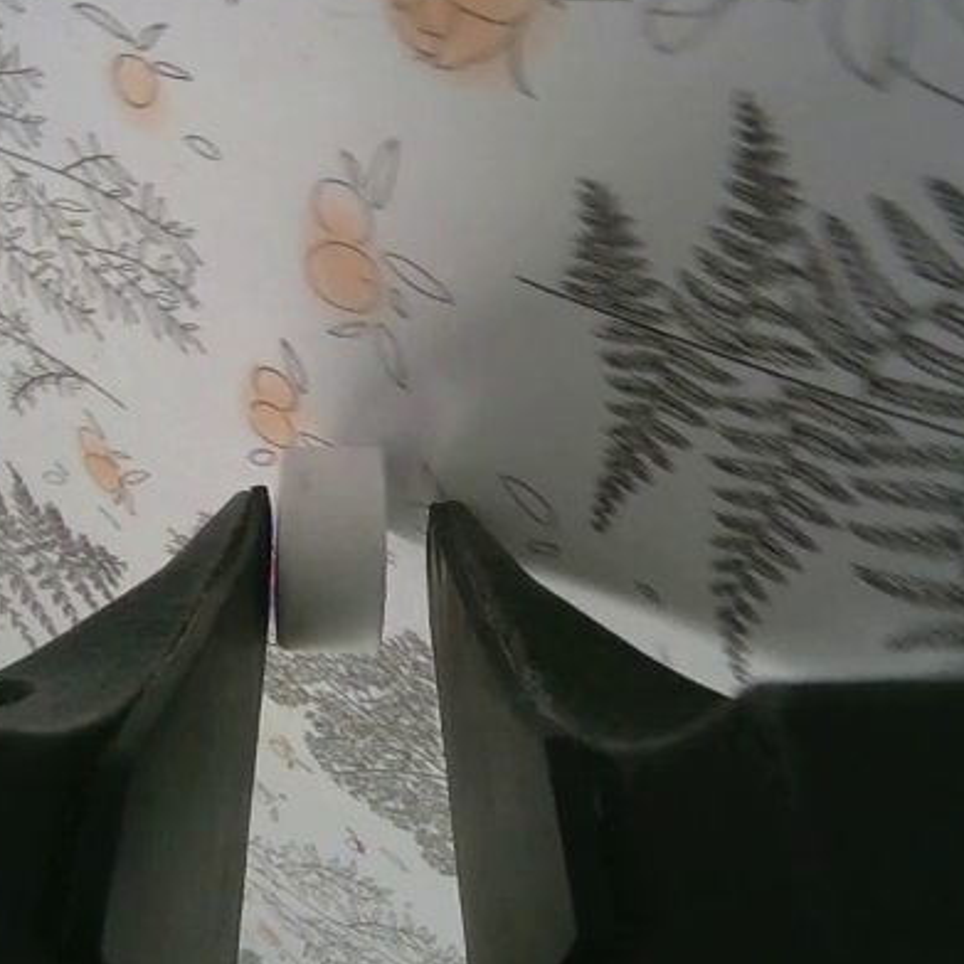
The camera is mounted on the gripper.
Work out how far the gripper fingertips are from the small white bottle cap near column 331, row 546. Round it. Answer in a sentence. The straight-line distance between the gripper tips and the small white bottle cap near column 331, row 546 is 1 cm.
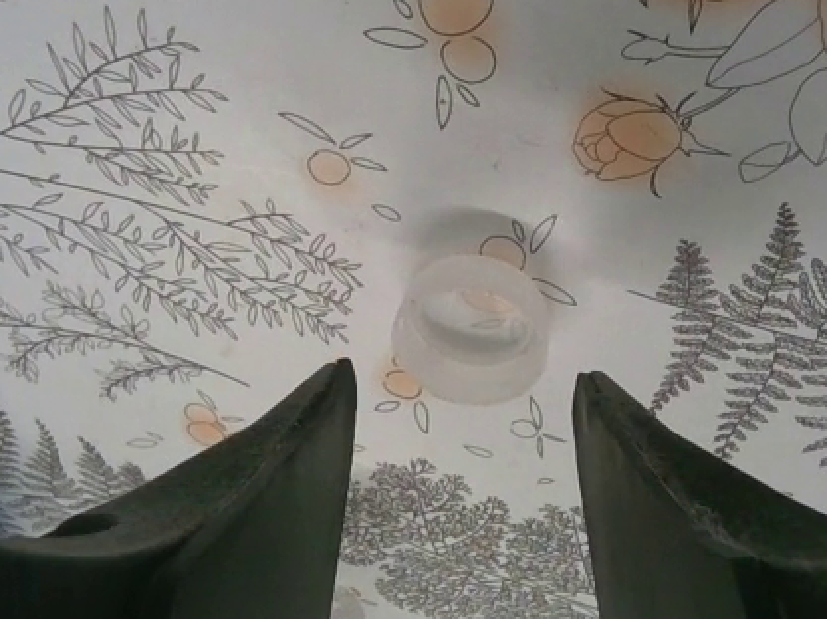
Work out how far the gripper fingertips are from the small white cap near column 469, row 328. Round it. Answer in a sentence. The straight-line distance between the gripper tips and the small white cap near column 469, row 328 is 3 cm.
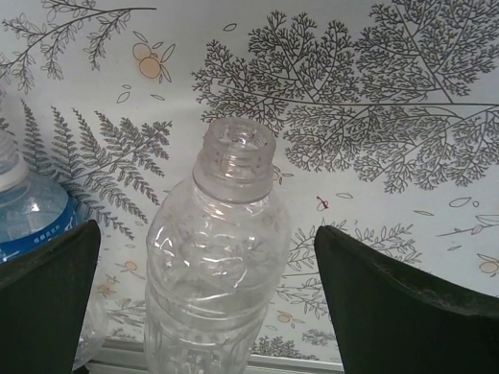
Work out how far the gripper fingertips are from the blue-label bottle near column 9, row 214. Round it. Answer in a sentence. The straight-line distance between the gripper tips and the blue-label bottle near column 9, row 214 is 11 cm.
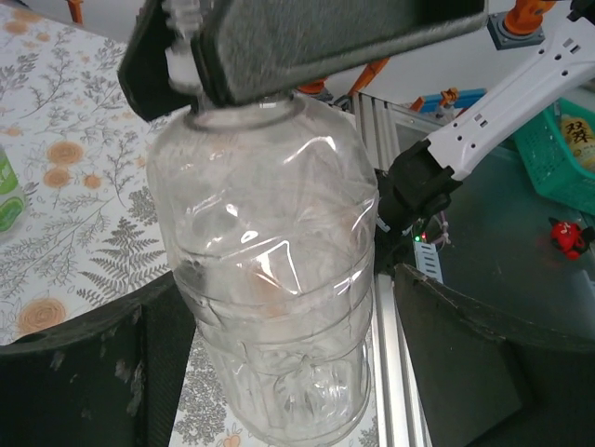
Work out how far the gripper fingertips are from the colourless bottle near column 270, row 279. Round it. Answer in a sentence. The straight-line distance between the gripper tips and the colourless bottle near column 270, row 279 is 6 cm.
